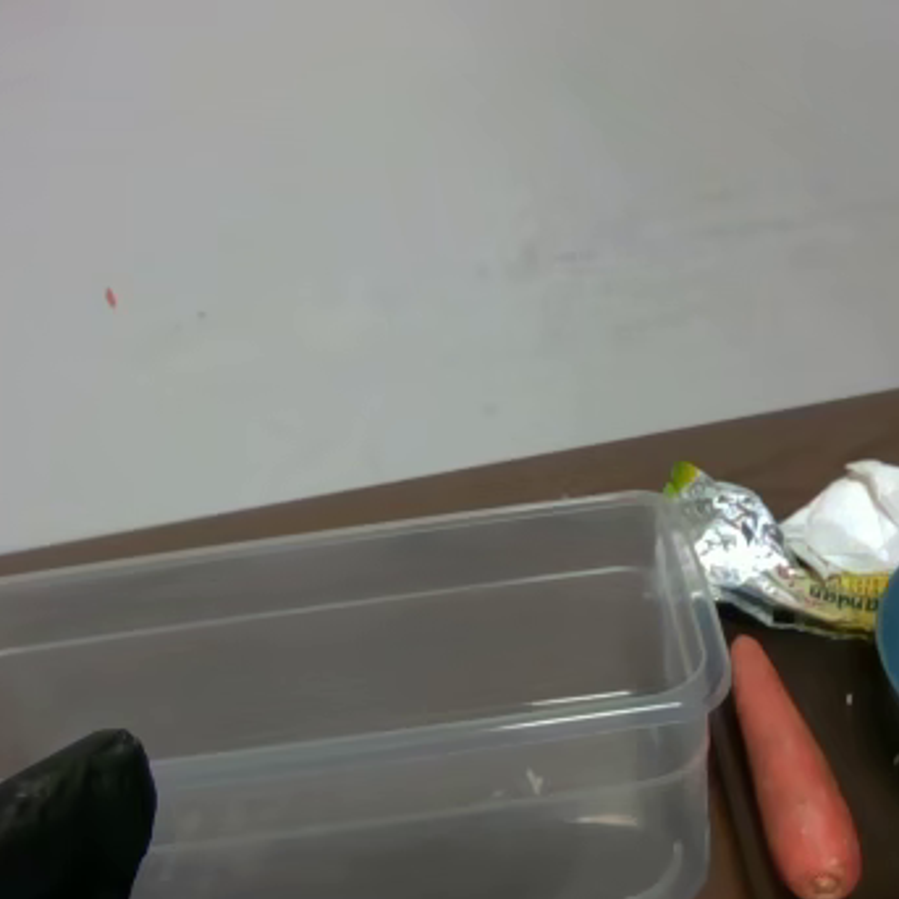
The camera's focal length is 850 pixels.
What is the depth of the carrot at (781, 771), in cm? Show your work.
Actual span ~ 2.5 cm
Opposite edges: (753, 779), (824, 760)
Apparent span = sqrt((824 - 753)**2 + (779 - 760)**2) = 73 px
Depth = focal length * actual span / apparent span = 850 * 2.5 / 73 = 29.1 cm
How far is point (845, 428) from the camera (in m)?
0.604
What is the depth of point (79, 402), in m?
0.580
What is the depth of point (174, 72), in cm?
50.7
